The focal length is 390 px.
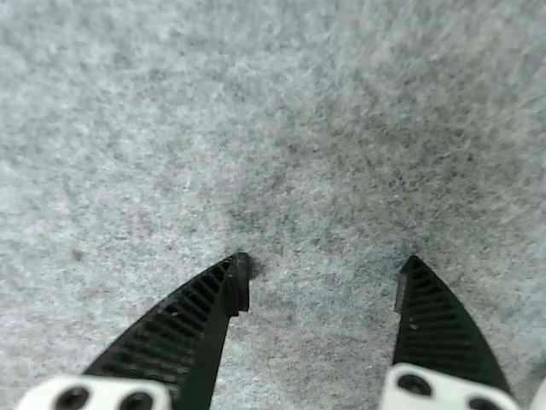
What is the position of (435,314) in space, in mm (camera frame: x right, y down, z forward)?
(42, 27, 94)

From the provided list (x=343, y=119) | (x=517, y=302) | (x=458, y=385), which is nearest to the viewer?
(x=458, y=385)

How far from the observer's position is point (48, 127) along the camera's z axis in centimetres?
10.0

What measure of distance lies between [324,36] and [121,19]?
4.6 cm

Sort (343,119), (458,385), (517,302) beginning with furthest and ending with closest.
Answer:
1. (517,302)
2. (343,119)
3. (458,385)

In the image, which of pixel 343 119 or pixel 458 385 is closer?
pixel 458 385

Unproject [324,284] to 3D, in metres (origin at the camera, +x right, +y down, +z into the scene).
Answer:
(0.020, 0.027, 0.124)

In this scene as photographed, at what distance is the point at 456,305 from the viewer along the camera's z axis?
9.6cm

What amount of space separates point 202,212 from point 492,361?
78 millimetres

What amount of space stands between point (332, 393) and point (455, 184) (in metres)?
0.09

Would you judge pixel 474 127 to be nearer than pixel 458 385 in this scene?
No

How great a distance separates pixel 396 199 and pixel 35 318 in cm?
12.4

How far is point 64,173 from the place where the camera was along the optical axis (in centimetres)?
10.6

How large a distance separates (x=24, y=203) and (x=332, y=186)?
0.09 metres

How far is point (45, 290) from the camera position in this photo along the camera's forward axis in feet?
0.41

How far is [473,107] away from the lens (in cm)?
9.6

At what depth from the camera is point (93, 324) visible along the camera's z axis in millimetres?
134

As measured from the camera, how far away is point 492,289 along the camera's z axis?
4.89 inches

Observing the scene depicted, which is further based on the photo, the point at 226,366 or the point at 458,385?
the point at 226,366

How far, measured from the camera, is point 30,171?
0.348ft

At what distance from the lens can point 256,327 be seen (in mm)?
133

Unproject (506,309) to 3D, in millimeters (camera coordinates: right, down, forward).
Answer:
(80, 36, 128)
